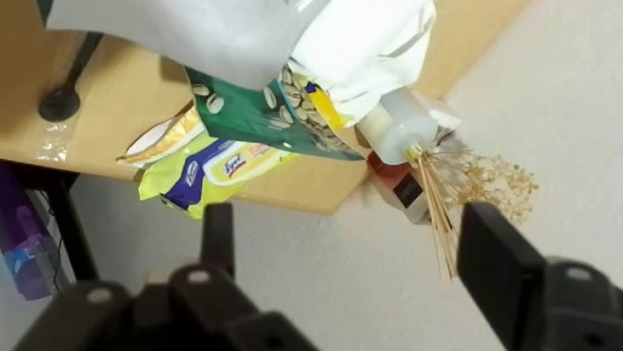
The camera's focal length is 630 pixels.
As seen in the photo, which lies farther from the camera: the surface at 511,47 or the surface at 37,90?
the surface at 511,47
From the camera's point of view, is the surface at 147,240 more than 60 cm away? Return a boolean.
true
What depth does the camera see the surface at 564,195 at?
76.5 cm
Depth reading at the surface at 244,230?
113.1 cm
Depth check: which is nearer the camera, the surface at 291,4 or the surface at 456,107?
the surface at 291,4
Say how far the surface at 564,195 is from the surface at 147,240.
91.5 cm
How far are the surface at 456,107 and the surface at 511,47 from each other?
10.1 cm
